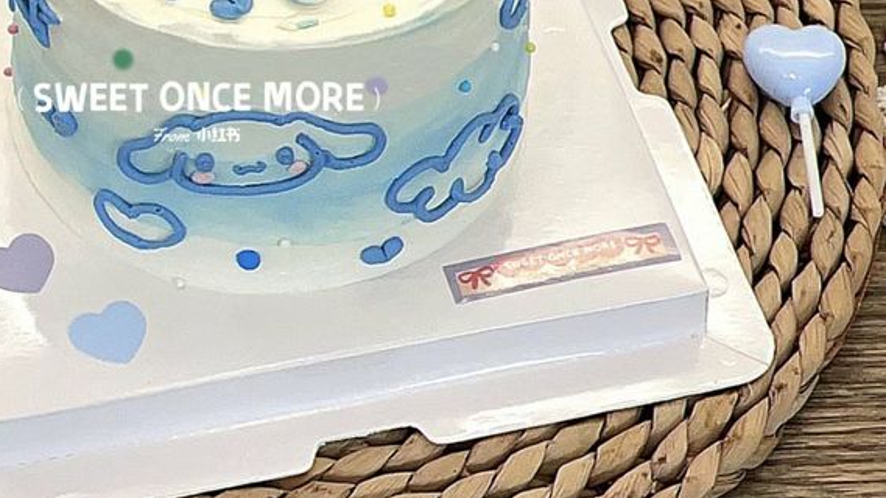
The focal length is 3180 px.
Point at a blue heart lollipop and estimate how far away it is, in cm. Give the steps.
Location: (798, 80)
Opposite edges: (785, 27), (821, 215)
Apparent size = √((821 - 785)² + (215 - 27)²) = 191 px
Physical size ≈ 5.8 cm
Distance = focal length × physical size / apparent size = 3180 × 5.8 / 191 = 96.6 cm
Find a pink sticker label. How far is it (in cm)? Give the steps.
Location: (561, 263)
Opposite edges: (449, 285), (673, 241)
Apparent size = √((673 - 449)² + (285 - 241)²) = 228 px
Physical size ≈ 6.4 cm
Distance = focal length × physical size / apparent size = 3180 × 6.4 / 228 = 89.3 cm
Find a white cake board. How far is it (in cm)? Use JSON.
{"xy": [256, 350], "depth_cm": 86.9}
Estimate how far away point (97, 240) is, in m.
0.89
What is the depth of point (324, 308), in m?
0.88
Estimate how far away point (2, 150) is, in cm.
91.4
